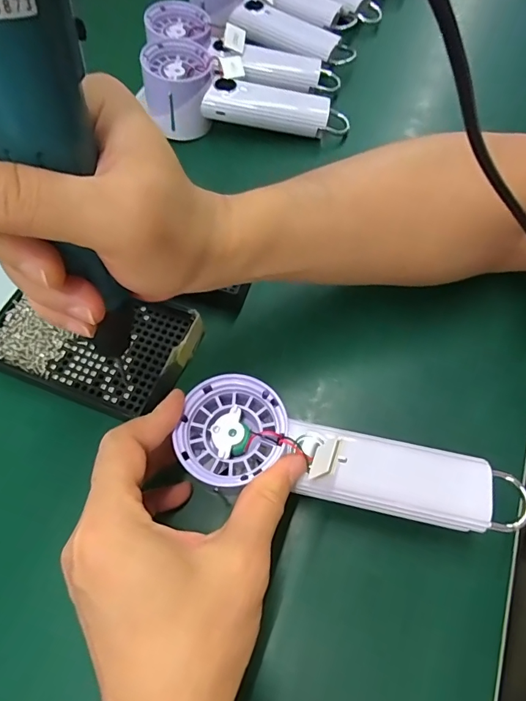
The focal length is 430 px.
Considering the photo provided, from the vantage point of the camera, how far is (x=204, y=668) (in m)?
0.158

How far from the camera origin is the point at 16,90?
12.8 cm

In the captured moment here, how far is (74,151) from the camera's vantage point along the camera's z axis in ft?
0.488

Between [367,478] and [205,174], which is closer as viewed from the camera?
[367,478]

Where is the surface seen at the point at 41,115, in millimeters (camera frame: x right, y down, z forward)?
(-69, -73, 136)

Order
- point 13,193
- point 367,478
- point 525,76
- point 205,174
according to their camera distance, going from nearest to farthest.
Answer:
point 13,193 < point 367,478 < point 205,174 < point 525,76

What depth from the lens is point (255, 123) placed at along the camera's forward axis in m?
0.416

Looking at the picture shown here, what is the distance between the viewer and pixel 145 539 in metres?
0.173

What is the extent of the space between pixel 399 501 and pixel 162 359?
18.1cm

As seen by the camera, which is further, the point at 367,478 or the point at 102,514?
the point at 367,478

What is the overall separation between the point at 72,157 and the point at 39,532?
0.348 metres

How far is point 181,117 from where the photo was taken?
0.406 m

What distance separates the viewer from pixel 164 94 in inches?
15.30

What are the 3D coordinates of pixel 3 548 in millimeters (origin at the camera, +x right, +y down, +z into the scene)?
(-216, 166, 357)

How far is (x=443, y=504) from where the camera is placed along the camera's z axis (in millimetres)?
225

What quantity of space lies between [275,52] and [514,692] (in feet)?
2.009

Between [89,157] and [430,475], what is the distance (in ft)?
0.724

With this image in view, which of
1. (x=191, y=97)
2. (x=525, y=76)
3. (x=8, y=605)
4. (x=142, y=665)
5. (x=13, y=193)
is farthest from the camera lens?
(x=525, y=76)

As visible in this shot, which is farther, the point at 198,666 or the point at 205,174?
the point at 205,174

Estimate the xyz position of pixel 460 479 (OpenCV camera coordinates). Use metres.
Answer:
(0.108, 0.071, 0.230)

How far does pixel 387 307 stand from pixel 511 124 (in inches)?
23.51

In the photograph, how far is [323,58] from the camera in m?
0.455

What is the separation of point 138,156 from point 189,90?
0.278 meters
